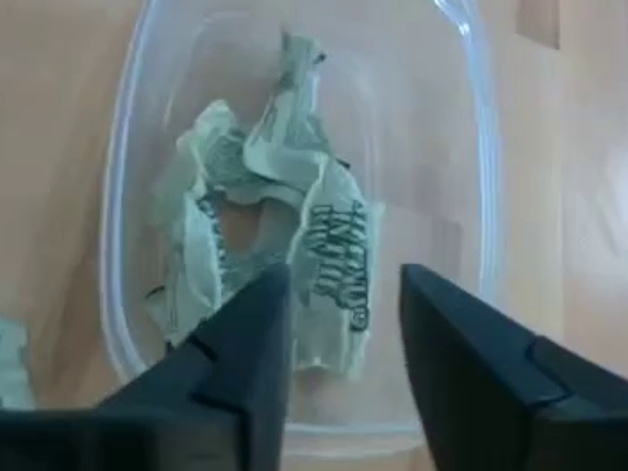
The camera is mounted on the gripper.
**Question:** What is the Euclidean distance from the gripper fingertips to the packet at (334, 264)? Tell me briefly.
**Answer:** Around 1.6 in to the packet at (334, 264).

